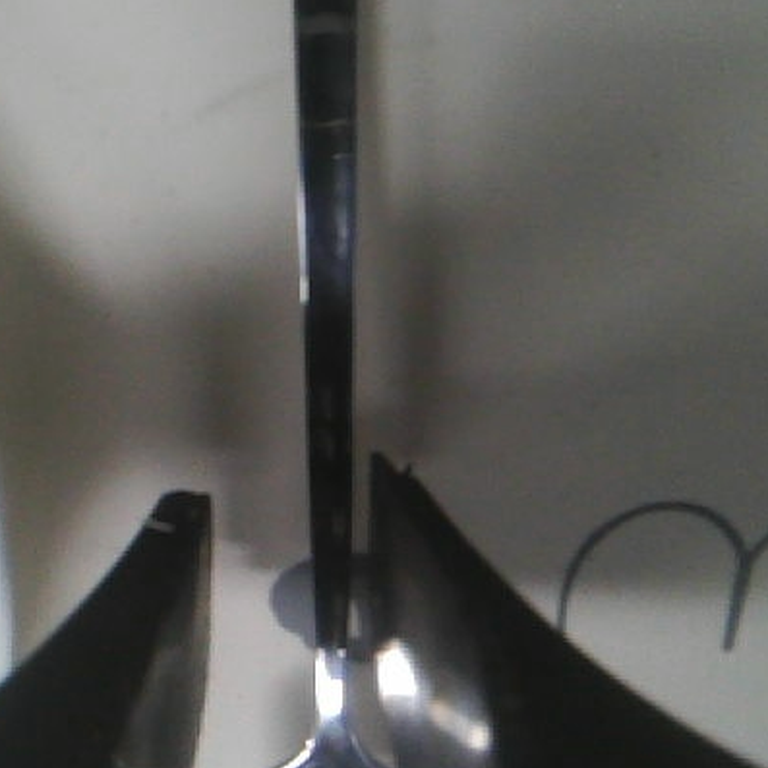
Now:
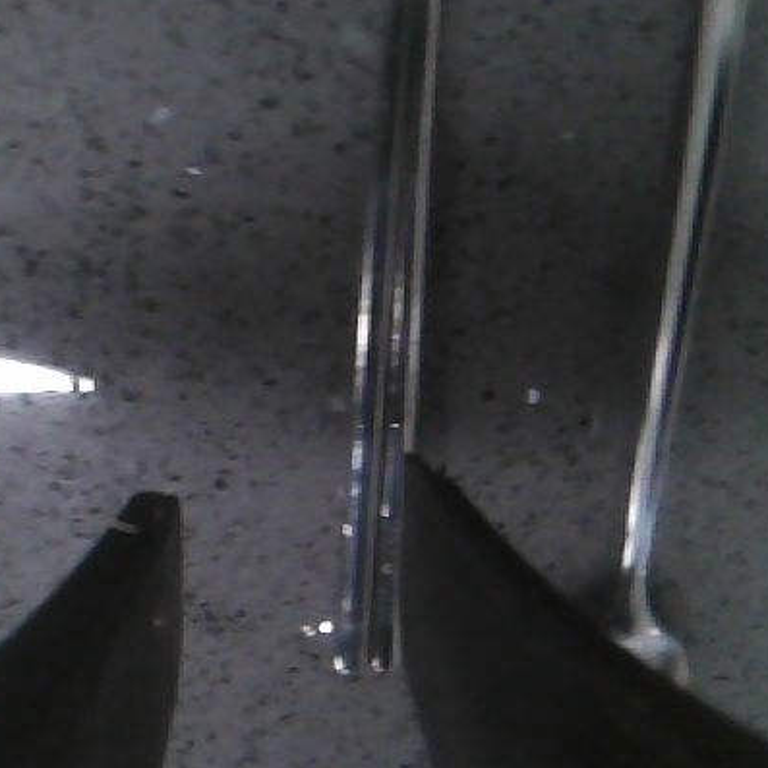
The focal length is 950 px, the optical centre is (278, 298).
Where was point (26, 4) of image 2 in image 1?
out of view
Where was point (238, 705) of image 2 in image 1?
out of view
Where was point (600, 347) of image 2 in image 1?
out of view
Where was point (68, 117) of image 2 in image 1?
out of view
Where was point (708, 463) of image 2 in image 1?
out of view
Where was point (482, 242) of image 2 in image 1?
out of view
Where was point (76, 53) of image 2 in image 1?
out of view
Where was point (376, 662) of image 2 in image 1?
out of view
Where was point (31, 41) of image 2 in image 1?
out of view
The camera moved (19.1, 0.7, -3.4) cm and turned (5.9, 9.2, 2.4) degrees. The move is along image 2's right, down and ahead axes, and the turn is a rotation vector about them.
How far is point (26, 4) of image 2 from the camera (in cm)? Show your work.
In image 1: out of view, so can't triangulate
Estimated depth ≈ 16.9 cm
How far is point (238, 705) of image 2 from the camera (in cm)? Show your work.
In image 1: out of view, so can't triangulate
Estimated depth ≈ 19.8 cm
